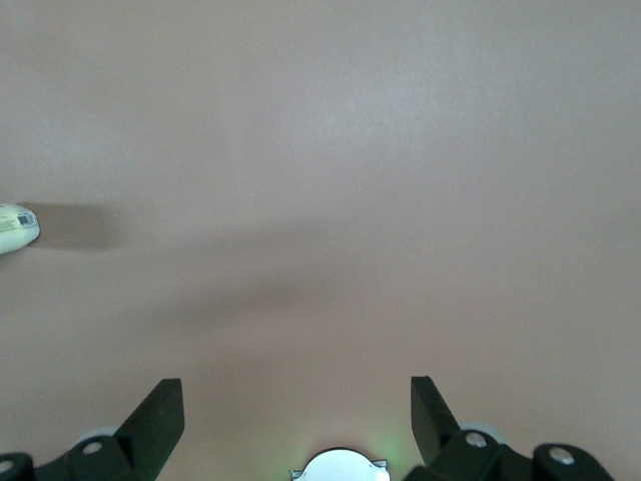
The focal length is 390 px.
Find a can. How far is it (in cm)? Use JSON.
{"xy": [15, 228], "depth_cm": 58.1}
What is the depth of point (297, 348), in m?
0.691
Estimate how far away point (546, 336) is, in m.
0.688
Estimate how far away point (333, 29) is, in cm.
58.4
